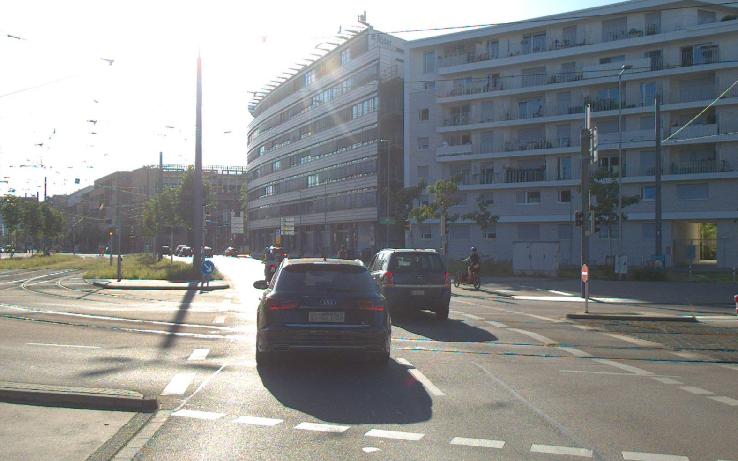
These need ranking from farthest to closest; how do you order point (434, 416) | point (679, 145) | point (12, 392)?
point (679, 145) → point (12, 392) → point (434, 416)

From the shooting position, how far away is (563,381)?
950cm

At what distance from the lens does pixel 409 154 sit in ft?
254

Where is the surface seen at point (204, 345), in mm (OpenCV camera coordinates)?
(-2888, 1930, 13242)

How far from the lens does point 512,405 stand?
26.0ft

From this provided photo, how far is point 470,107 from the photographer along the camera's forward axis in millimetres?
73834

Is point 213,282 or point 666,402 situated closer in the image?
point 666,402

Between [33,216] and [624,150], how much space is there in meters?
59.0

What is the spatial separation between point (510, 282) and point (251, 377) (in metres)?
29.5

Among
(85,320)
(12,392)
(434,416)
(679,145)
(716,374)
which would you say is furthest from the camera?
(679,145)

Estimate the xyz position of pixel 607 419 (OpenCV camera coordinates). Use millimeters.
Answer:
(2297, 1732, 7313)

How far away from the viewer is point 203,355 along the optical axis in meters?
11.9

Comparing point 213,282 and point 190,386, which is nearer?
point 190,386

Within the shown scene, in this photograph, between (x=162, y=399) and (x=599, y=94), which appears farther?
(x=599, y=94)

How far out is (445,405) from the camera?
792 cm

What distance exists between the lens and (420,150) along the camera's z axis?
76661mm

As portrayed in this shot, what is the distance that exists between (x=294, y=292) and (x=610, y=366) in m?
4.91

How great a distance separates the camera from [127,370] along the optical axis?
1022 cm

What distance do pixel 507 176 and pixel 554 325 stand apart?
5459 cm

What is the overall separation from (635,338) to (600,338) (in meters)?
0.75

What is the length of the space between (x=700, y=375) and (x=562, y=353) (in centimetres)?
277

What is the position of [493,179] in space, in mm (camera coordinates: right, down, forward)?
(11695, -4596, 71523)

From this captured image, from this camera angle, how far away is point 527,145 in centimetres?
7027
